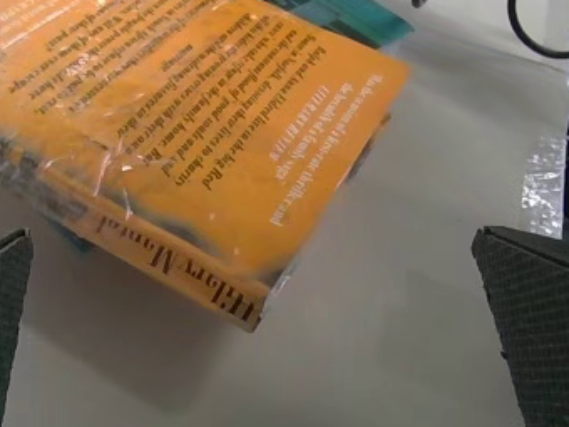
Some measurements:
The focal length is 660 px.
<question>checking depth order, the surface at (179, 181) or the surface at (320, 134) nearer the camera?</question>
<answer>The surface at (179, 181)</answer>
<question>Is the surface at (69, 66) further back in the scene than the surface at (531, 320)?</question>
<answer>Yes</answer>
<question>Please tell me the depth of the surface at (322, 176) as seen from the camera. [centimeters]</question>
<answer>Around 24.0 centimetres</answer>
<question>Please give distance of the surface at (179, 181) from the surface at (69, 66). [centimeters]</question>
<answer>Around 7.0 centimetres</answer>
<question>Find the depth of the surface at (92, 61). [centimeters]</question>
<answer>Around 25.0 centimetres</answer>
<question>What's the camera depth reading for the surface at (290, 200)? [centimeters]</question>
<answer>Around 22.8 centimetres</answer>
